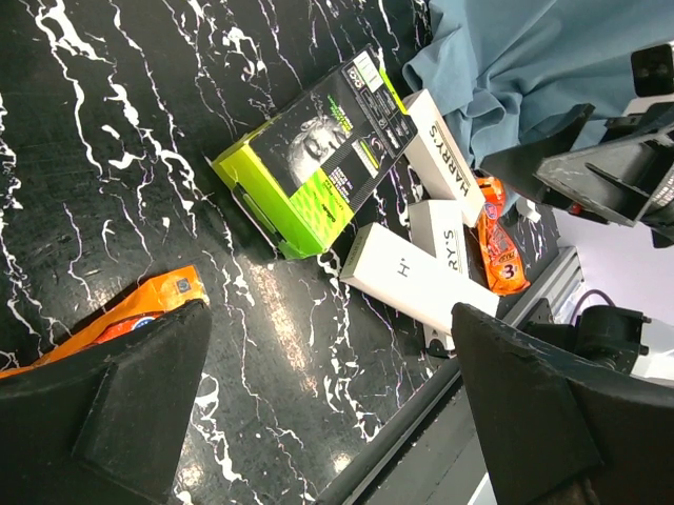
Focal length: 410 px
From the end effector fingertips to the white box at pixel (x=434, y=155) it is 360 millimeters.
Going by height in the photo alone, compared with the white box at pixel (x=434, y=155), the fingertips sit lower.
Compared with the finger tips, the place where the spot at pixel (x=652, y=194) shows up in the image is higher.
